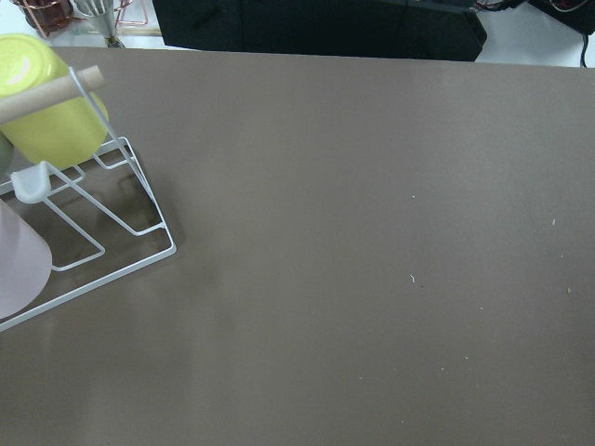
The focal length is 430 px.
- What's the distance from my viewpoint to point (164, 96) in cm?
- 46.5 centimetres
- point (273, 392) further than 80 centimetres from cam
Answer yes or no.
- no
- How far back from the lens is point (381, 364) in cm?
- 38.3 centimetres
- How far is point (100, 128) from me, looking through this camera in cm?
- 34.6 centimetres
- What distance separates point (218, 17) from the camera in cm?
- 51.7 centimetres
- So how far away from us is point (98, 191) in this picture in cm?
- 42.1 centimetres
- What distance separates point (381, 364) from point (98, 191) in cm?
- 31.3 centimetres
